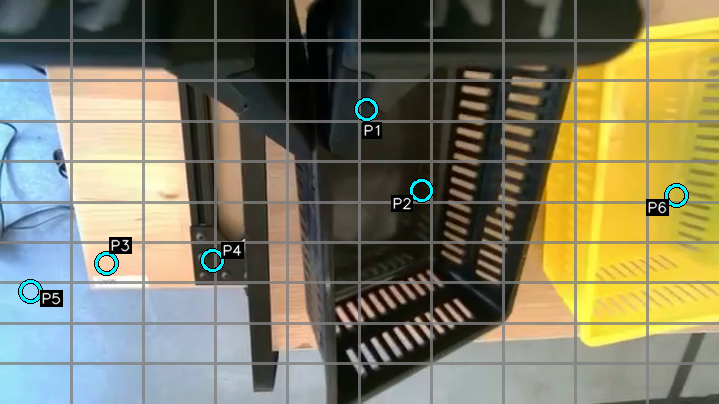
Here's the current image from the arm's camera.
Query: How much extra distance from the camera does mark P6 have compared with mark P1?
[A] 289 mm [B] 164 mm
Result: B
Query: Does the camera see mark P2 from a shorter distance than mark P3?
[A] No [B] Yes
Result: B
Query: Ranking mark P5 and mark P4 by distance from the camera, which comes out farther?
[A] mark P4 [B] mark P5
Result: B
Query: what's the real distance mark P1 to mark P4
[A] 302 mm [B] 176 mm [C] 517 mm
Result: A
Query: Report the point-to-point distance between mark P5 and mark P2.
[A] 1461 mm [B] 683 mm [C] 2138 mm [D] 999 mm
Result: A
